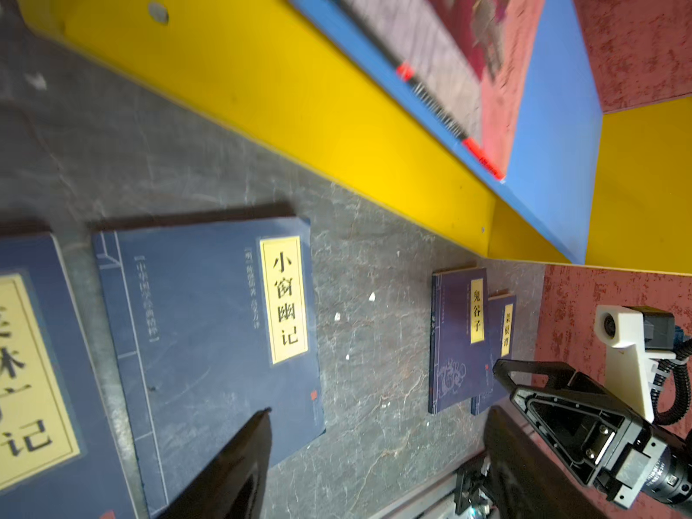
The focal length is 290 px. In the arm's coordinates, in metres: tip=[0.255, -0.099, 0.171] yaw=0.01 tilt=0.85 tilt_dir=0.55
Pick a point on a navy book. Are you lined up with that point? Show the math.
Navy book: pixel (207, 289)
Going straight down, the gripper lands at: (220, 326)
Error right in the picture: about -0.008 m
Error up in the picture: about 0.025 m
Picture right, in the arm's axes = (cos(yaw), sin(yaw)) = (cos(0.01), sin(0.01)) = (1.000, 0.010)
Picture up, in the arm's axes = (-sin(yaw), cos(yaw)) = (-0.010, 1.000)
Move = error right * picture right + error up * picture up = -0.008 * (1.000, 0.010) + 0.025 * (-0.010, 1.000) = (-0.008, 0.025) m
Goal = tip + move = (0.255, -0.099) + (-0.008, 0.025) = (0.247, -0.074) m
Distance to move = sqrt((-0.008)^2 + 0.025^2) = 0.026 m
Lined up (within 0.02 m)? 0.026 >= 0.02, so no
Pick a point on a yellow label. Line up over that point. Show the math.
Yellow label: pixel (279, 249)
Going straight down, the gripper lands at: (220, 326)
Error right in the picture: about 0.041 m
Error up in the picture: about 0.049 m
Picture right, in the arm's axes = (cos(yaw), sin(yaw)) = (cos(0.01), sin(0.01)) = (1.000, 0.010)
Picture up, in the arm's axes = (-sin(yaw), cos(yaw)) = (-0.010, 1.000)
Move = error right * picture right + error up * picture up = 0.041 * (1.000, 0.010) + 0.049 * (-0.010, 1.000) = (0.041, 0.049) m
Goal = tip + move = (0.255, -0.099) + (0.041, 0.049) = (0.296, -0.050) m
Distance to move = sqrt(0.041^2 + 0.049^2) = 0.064 m
Already lined up (within 0.02 m)? 0.064 >= 0.02, so no
